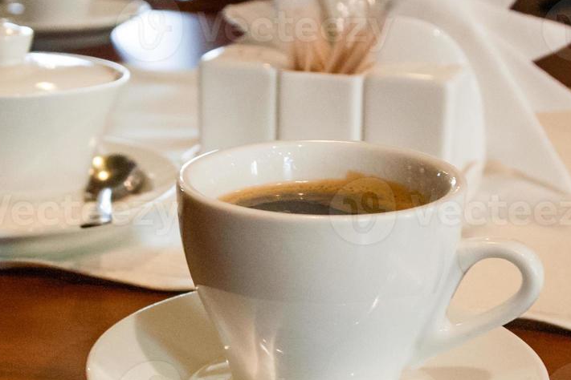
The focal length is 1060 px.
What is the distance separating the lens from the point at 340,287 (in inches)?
16.0

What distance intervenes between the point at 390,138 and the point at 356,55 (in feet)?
0.19

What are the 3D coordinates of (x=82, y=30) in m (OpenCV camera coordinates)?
(-0.24, -0.19, 1.27)

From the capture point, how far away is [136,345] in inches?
18.3

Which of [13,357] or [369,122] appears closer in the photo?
[13,357]

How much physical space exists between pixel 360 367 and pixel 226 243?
3.0 inches

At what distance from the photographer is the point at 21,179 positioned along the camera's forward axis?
66 cm

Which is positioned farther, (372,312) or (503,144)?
(503,144)

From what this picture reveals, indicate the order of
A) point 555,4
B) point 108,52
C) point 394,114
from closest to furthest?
point 394,114 < point 108,52 < point 555,4

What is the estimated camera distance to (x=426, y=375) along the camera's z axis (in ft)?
1.54

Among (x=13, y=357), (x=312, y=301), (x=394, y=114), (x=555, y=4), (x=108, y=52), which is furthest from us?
(x=555, y=4)

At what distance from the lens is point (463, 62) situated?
72cm

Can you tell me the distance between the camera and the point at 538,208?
723mm

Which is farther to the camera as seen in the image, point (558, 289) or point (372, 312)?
point (558, 289)

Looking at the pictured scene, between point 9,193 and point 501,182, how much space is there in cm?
34

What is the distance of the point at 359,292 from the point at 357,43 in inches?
12.1

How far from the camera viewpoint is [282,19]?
73 cm

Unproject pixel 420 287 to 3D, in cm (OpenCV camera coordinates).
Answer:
(5, 4, 42)

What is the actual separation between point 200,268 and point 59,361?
12 centimetres

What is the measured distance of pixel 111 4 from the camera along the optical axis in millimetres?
1381

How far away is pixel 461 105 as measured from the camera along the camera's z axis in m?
0.70

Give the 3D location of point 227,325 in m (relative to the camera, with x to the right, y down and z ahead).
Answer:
(-0.02, 0.06, 0.44)

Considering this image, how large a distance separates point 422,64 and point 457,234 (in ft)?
0.94
